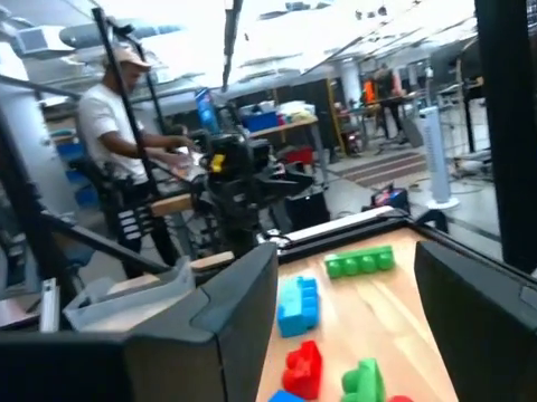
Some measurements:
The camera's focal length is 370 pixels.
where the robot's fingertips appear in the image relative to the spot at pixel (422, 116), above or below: Below.
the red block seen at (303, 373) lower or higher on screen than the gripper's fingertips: Lower.
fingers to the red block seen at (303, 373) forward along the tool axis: 21.4 cm.
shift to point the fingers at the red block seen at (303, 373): Left: 1.9 cm, down: 26.6 cm.
